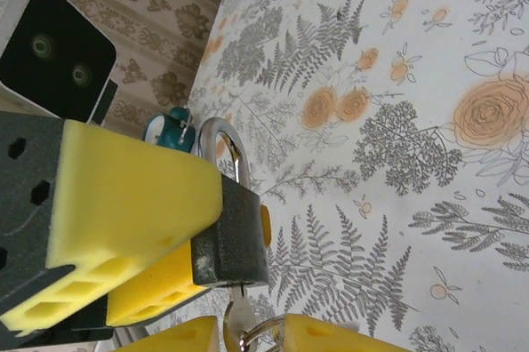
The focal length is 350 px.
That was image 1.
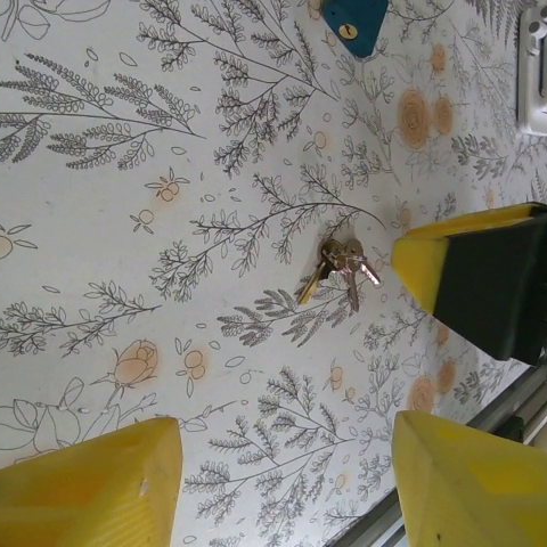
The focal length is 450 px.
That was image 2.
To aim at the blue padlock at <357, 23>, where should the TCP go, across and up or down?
0.038m right / 0.089m up

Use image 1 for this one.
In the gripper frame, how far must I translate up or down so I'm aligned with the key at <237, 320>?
0.004m up

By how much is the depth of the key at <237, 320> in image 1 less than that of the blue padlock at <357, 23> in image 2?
0.138m

